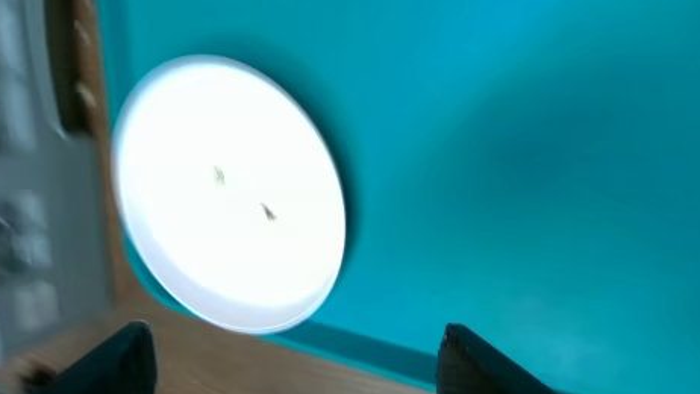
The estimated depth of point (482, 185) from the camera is two hundred seventy-five millimetres.
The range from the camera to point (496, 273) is two hundred eighty-six millimetres.
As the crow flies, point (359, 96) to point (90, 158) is two hundred forty-two millimetres.
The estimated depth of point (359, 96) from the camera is two hundred eighty-eight millimetres.
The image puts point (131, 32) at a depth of three hundred thirty-eight millimetres.
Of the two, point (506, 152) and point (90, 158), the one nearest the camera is point (506, 152).
